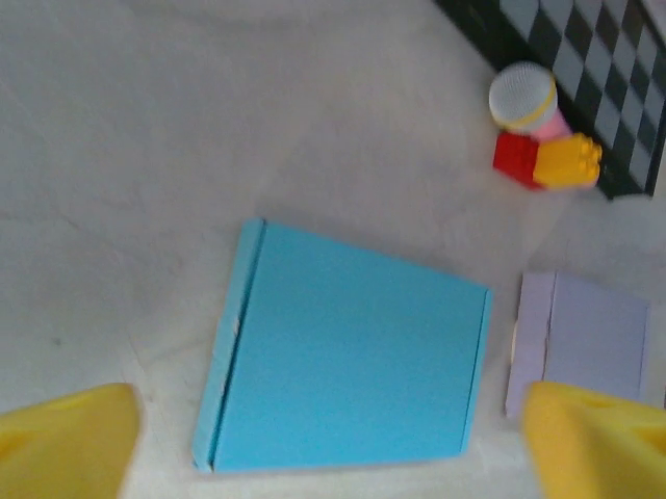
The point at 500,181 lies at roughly 0.372 metres from the camera.
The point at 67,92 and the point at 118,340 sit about 0.125 metres from each other.
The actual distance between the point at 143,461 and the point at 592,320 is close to 0.397 metres.
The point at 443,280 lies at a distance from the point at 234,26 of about 0.212 metres.
